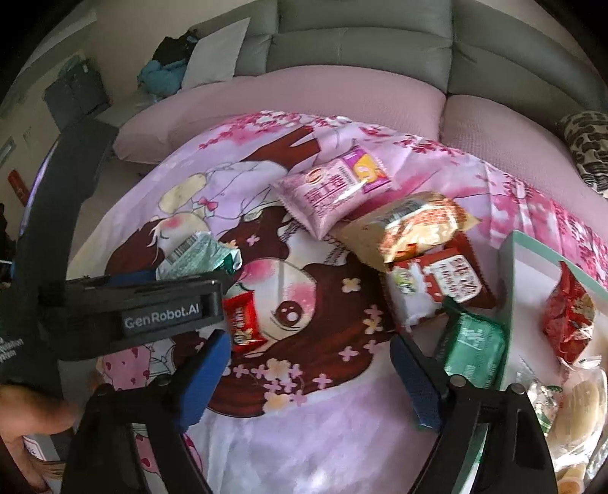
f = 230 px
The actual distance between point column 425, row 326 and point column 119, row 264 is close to 29 cm.
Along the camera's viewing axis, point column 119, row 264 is 20 cm out.
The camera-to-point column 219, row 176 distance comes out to 24 cm.
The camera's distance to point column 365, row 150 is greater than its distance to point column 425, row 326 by 5 cm.
